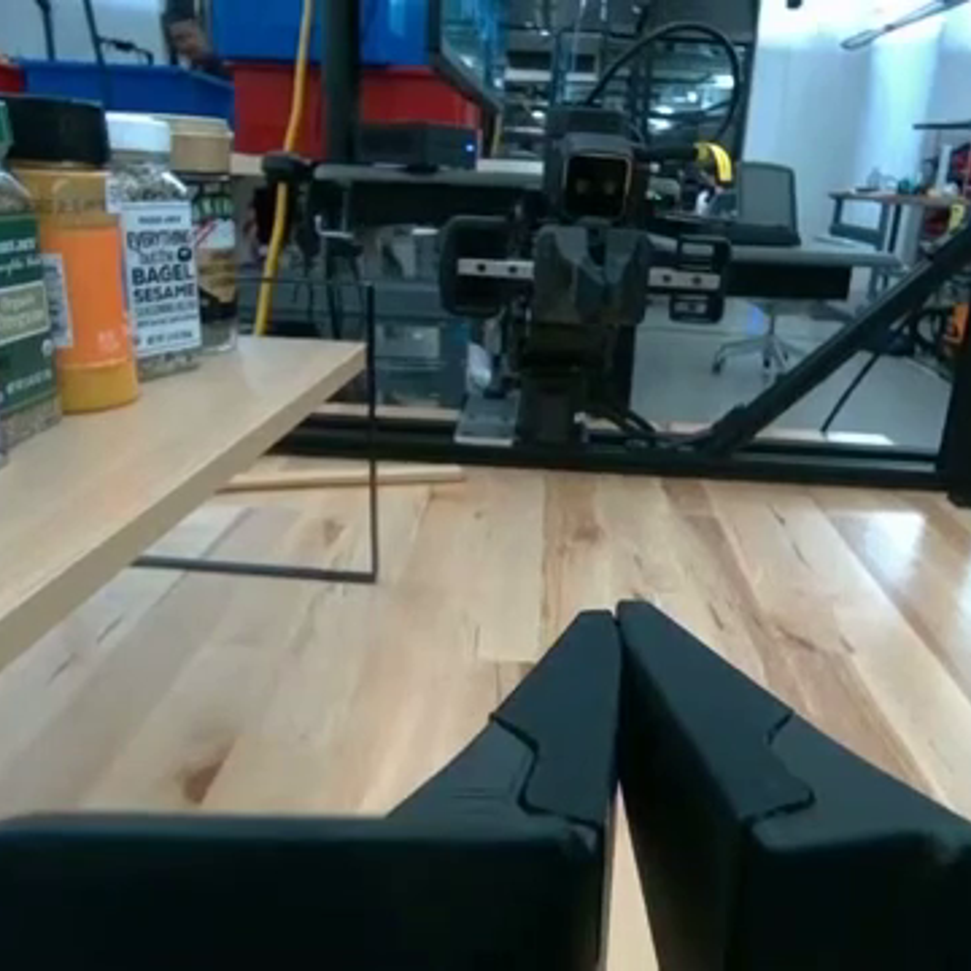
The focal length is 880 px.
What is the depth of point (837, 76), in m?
4.443
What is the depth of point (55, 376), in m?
0.321
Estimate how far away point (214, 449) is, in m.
0.300
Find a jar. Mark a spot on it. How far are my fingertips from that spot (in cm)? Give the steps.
Where the fingertips would meet: pixel (625, 647), depth ≈ 11.0 cm
Jar: pixel (60, 149), depth ≈ 31.6 cm
Forward = object depth − fingertip depth = 31.6 − 11.0 = 20.6 cm
Right of the fingertips ≈ -18.6 cm
Down from the fingertips ≈ -14.5 cm
Straight-line distance = √(forward² + right² + down²) = √(20.6² + (-18.6)² + (-14.5)²) = 31.3 cm
